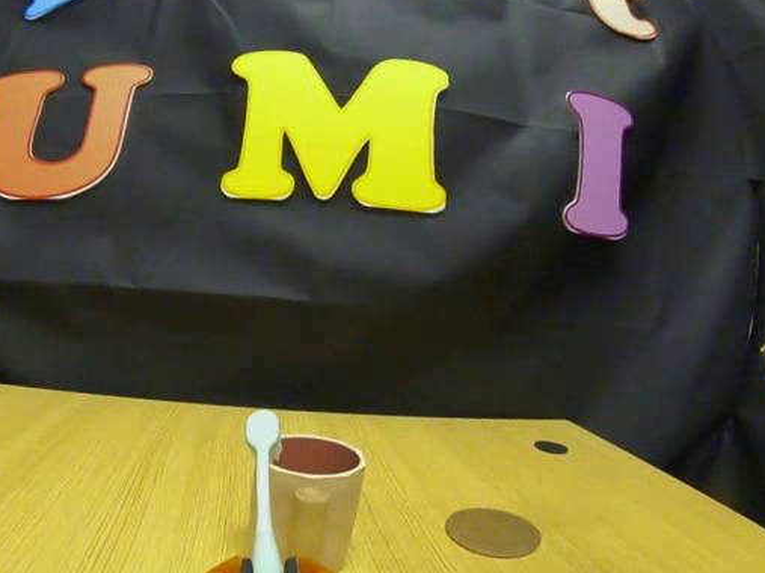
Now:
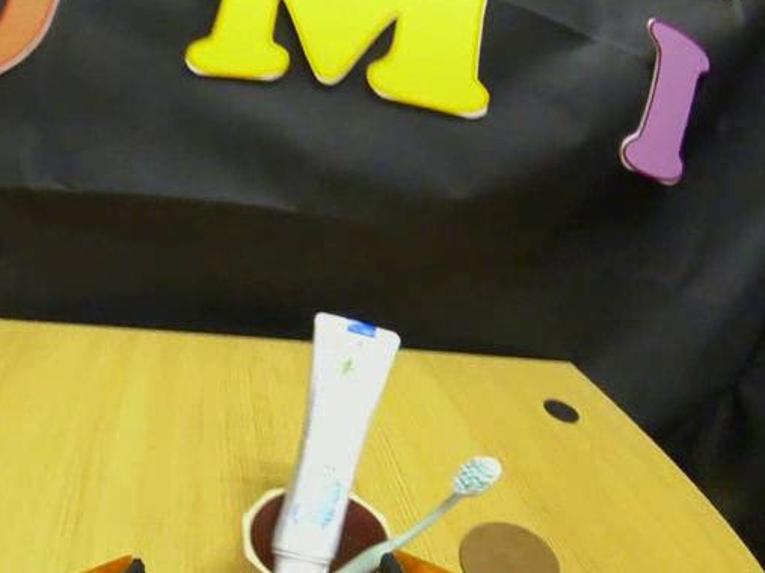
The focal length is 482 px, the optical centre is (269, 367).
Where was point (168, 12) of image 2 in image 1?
[205, 146]
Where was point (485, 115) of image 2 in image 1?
[444, 209]
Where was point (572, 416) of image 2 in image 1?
[561, 450]
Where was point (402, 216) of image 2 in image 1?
[390, 298]
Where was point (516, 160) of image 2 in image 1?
[474, 243]
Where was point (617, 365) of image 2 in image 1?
[610, 414]
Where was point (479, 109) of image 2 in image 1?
[439, 205]
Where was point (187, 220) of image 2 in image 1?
[226, 310]
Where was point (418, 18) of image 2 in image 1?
[384, 138]
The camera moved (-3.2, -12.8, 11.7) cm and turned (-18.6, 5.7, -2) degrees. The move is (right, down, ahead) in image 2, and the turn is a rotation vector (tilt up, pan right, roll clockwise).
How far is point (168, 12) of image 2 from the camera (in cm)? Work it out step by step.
In image 1: (205, 146)
Lens distortion: too large to triangulate
Depth: about 37.3 cm
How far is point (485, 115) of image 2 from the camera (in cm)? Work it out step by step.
In image 1: (444, 209)
Lens distortion: too large to triangulate
Depth: about 44.9 cm
